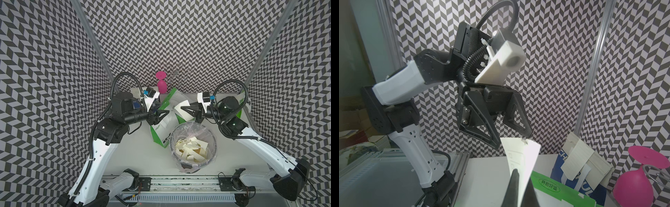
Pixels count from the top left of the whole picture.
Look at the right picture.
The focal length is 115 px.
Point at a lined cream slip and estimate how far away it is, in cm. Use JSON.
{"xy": [577, 159], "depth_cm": 42.7}
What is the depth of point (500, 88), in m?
0.21
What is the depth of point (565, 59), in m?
0.64
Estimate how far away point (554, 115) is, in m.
0.74
